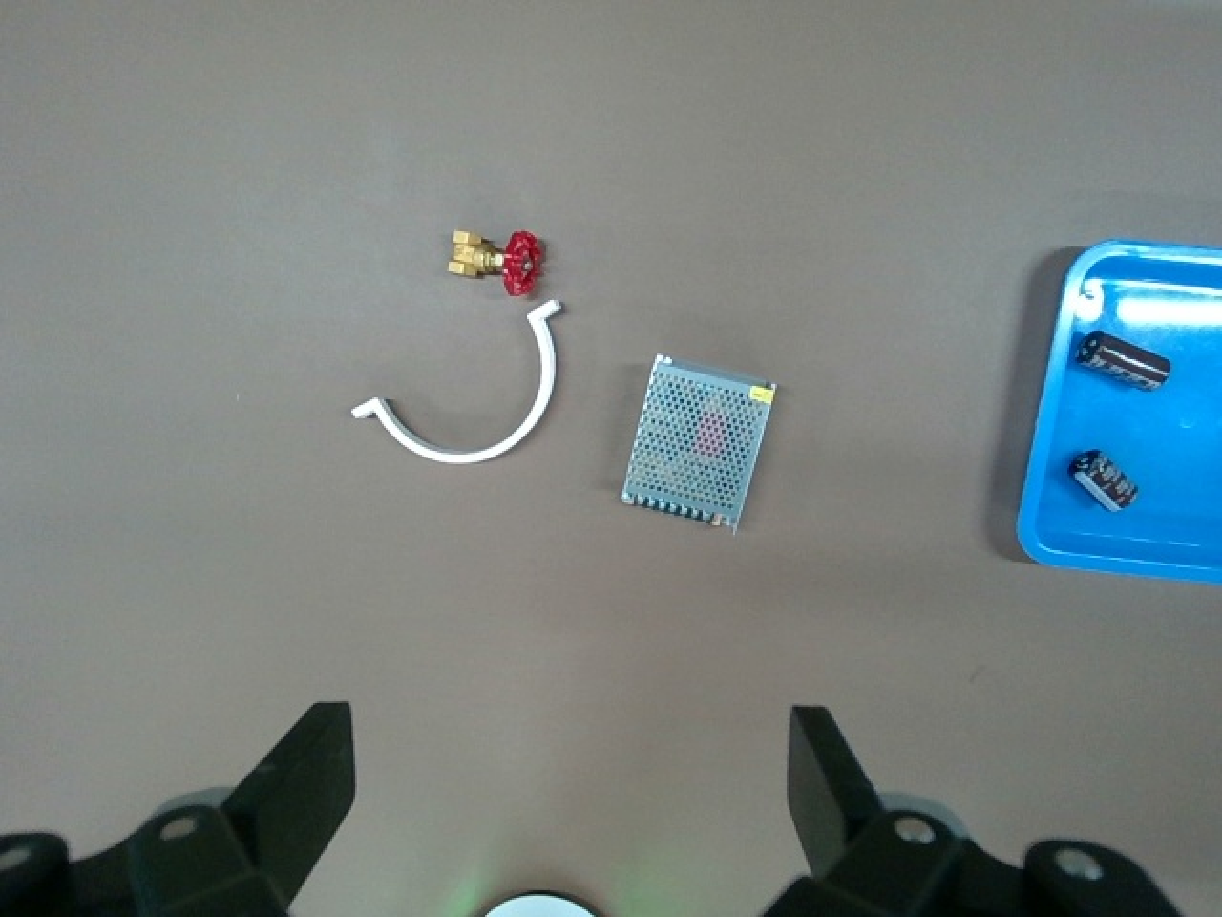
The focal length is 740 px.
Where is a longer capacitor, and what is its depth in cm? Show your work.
Position in the image: (1110, 354)
Opposite edges: (1081, 344), (1167, 378)
Size in pixels = sqrt((1167 - 1081)^2 + (378 - 344)^2) = 92 px
Real size ≈ 7.0 cm
Depth = focal length * real size / size in pixels = 740 * 7.0 / 92 = 56.3 cm
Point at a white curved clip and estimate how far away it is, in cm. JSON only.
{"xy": [375, 409], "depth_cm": 62.6}
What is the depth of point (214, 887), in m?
0.087
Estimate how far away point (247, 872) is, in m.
0.089
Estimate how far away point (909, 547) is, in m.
0.645
